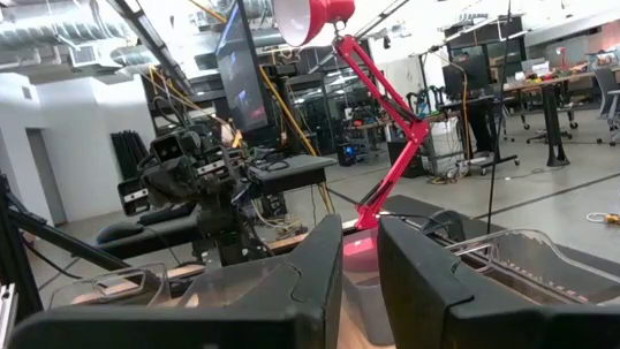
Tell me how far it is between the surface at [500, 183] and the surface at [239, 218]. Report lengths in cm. 372 cm
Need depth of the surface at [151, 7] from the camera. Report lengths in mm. 3969 mm
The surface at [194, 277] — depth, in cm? 76 cm
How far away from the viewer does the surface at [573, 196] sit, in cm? 303 cm
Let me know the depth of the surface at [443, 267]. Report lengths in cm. 7 cm
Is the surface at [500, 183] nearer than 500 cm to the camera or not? yes
